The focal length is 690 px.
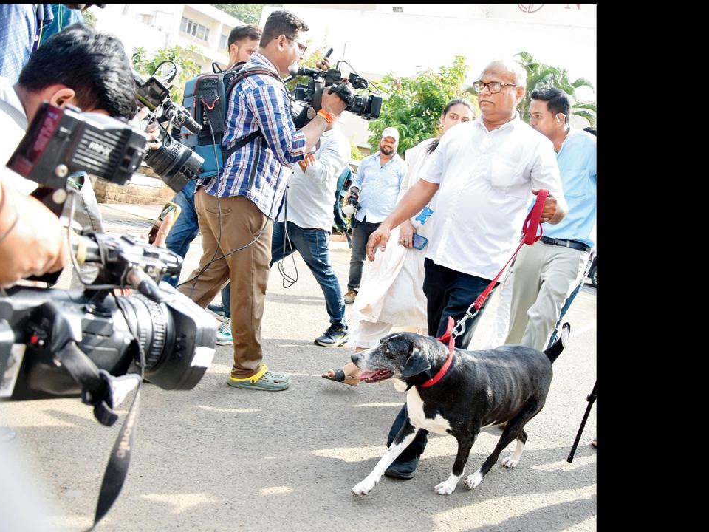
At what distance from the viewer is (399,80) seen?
17.3 m

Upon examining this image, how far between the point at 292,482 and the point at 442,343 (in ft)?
3.14

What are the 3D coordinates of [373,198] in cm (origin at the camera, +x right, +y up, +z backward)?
(19, 70, -719)

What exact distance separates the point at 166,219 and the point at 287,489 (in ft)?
5.05

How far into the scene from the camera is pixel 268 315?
6411 millimetres

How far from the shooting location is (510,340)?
4.93 m

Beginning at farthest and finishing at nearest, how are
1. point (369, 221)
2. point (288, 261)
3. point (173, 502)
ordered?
point (288, 261)
point (369, 221)
point (173, 502)

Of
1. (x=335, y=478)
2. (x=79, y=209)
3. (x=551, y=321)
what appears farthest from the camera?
(x=551, y=321)

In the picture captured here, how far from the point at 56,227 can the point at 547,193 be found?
2.66 m

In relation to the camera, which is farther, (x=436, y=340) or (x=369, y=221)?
(x=369, y=221)

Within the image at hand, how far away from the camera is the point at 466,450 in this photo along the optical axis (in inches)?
128

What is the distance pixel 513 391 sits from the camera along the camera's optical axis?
3385 millimetres

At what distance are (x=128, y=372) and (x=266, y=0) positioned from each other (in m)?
3.37

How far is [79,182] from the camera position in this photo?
2.05 meters

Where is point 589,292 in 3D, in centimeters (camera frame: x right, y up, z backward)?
(447, -51, -1349)

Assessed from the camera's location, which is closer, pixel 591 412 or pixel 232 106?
pixel 232 106

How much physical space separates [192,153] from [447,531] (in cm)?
198

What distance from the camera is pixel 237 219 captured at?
392 cm

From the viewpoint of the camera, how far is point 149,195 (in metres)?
12.5

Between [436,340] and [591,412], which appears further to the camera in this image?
[591,412]

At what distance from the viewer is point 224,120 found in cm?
391

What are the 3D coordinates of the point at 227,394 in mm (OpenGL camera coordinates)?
(-760, -774, -4112)

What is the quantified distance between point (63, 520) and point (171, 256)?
4.43 feet
